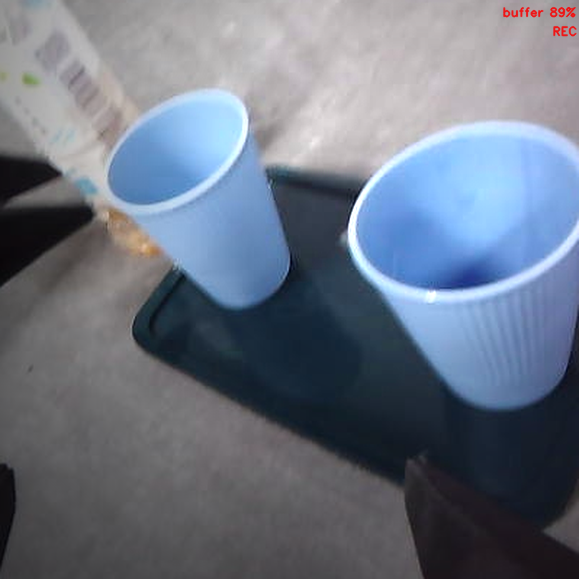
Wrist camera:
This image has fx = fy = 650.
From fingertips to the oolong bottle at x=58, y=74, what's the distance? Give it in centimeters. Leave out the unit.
31.0

